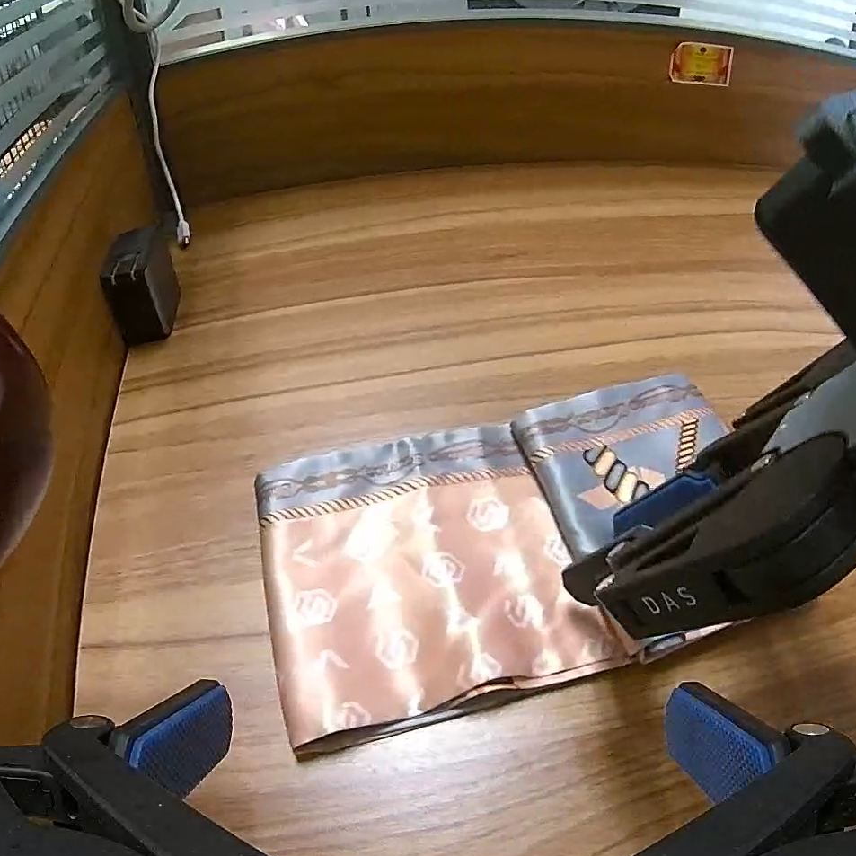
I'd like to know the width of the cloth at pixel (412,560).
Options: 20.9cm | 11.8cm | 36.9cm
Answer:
11.8cm
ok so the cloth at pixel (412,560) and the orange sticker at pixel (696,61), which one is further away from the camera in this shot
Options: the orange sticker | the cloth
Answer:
the orange sticker
